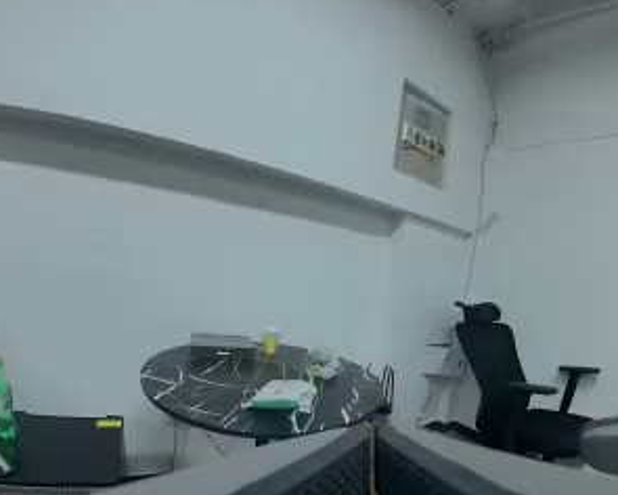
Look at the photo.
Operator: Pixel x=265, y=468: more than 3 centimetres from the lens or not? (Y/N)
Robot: Y.
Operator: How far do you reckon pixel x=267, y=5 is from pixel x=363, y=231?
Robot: Roughly 123 centimetres.
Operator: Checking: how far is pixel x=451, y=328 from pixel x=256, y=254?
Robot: Roughly 148 centimetres.
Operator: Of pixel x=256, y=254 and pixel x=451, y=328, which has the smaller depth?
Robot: Pixel x=256, y=254.
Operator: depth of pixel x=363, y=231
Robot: Roughly 177 centimetres.
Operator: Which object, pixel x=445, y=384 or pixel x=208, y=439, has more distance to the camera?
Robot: Pixel x=445, y=384.
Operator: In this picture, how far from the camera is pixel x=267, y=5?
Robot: Roughly 126 centimetres.
